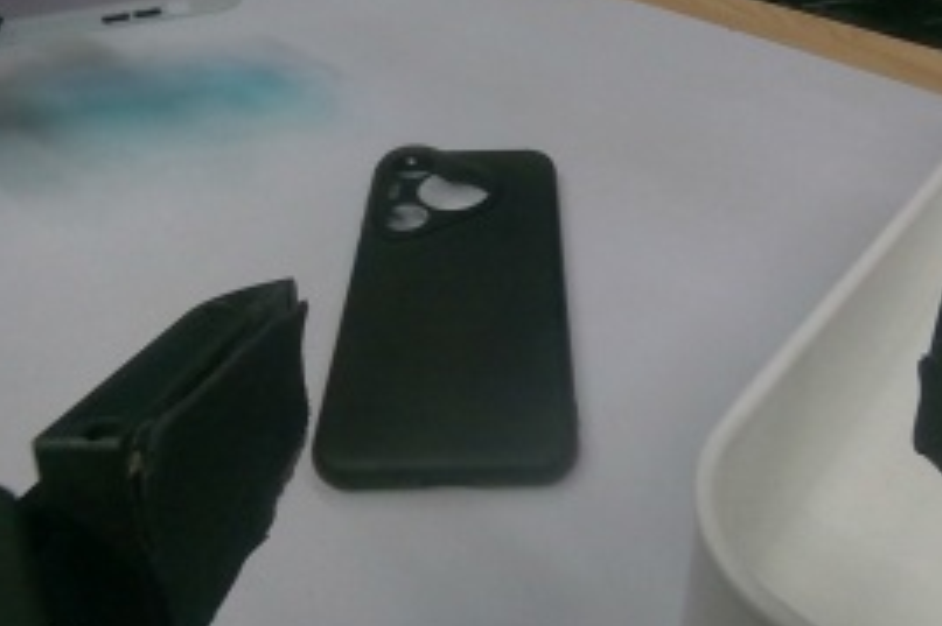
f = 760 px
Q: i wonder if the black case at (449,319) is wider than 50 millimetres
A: yes
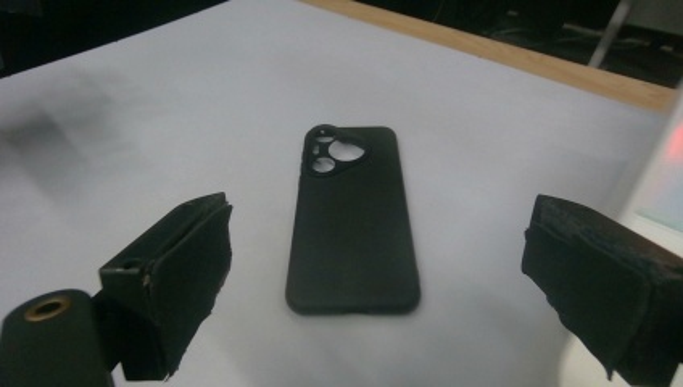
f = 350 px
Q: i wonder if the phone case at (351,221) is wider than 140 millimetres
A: no
